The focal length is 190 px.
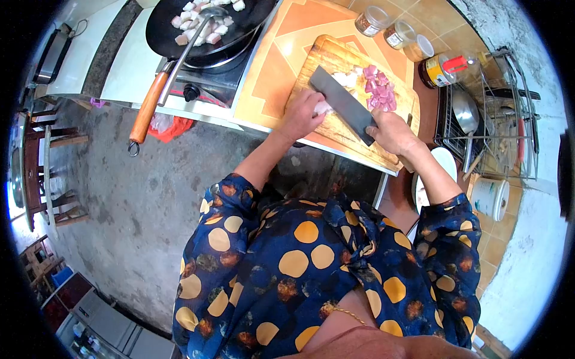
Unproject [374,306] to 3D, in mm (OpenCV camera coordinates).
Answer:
(84, 133, 138)

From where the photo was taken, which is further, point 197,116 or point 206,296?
point 197,116

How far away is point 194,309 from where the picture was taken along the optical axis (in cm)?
12.7

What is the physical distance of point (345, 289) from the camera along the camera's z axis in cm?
16.4

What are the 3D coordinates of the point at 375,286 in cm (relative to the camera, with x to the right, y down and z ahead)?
(9.1, 12.0, 15.9)

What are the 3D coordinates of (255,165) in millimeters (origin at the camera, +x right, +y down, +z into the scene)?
(-66, -18, 334)

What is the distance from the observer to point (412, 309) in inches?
4.97

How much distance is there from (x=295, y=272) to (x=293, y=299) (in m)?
0.03

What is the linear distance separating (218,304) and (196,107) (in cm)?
55.6

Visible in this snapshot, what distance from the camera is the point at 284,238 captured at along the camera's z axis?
209mm

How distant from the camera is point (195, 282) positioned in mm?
155

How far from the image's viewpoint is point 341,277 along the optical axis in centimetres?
17.6

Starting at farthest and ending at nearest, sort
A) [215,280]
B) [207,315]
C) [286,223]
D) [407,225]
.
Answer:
[407,225] > [286,223] > [215,280] > [207,315]

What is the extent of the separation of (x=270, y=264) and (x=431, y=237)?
0.956 ft

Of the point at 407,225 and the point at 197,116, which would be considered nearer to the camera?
the point at 407,225

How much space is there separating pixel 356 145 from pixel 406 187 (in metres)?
0.25

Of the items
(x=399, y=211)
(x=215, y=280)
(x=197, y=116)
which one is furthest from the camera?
(x=197, y=116)

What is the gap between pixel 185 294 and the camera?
135mm

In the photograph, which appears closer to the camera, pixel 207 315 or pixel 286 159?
pixel 207 315

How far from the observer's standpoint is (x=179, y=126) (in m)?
0.84

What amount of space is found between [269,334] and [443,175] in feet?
1.02

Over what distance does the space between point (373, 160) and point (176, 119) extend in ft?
3.05

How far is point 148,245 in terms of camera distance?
107.1 centimetres
